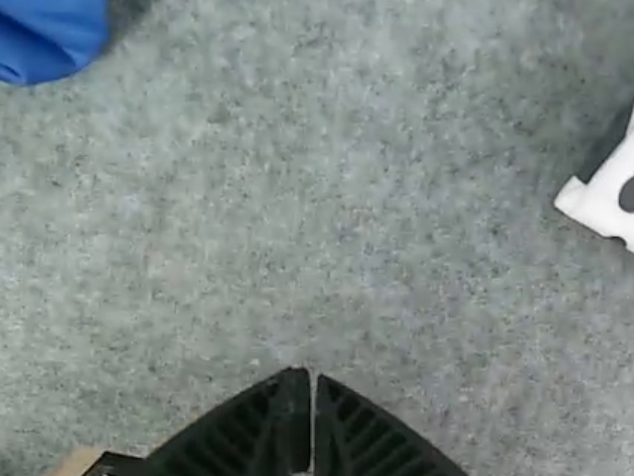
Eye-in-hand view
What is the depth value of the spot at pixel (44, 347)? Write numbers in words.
twenty-two centimetres
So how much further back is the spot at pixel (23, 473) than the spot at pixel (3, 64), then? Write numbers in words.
five centimetres
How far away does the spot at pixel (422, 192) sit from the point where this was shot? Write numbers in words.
twenty centimetres
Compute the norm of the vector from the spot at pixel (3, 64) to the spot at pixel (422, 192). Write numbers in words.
twelve centimetres
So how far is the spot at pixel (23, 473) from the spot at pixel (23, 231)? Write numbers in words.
nine centimetres
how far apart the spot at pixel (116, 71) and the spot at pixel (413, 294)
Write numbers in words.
eleven centimetres
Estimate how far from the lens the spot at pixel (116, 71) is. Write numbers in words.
twenty centimetres
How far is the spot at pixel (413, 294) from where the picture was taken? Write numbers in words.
twenty-one centimetres
